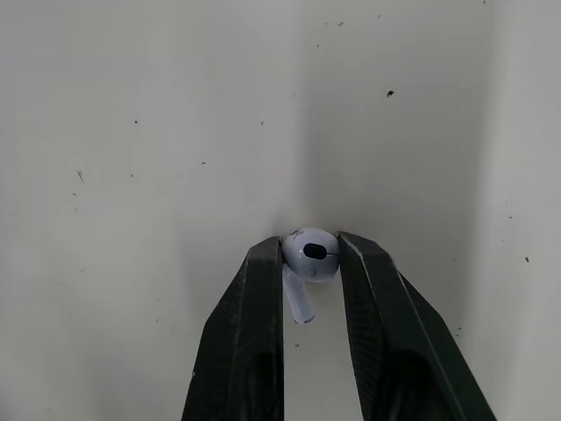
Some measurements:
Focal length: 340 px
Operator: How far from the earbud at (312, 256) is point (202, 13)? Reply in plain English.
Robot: The direct distance between point (202, 13) and the earbud at (312, 256) works out to 6.8 centimeters.
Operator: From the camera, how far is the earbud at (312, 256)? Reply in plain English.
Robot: The camera is separated from the earbud at (312, 256) by 9.1 centimeters.
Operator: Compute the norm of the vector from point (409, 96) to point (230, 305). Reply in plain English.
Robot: Taking depth into account, point (409, 96) and point (230, 305) are 6.9 centimeters apart.
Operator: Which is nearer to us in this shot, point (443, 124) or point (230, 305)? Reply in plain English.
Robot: From the camera's viewpoint, the closer of point (443, 124) and point (230, 305) is point (230, 305).
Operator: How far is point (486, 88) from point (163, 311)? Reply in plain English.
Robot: From point (486, 88) to point (163, 311) it is 11.7 centimeters.
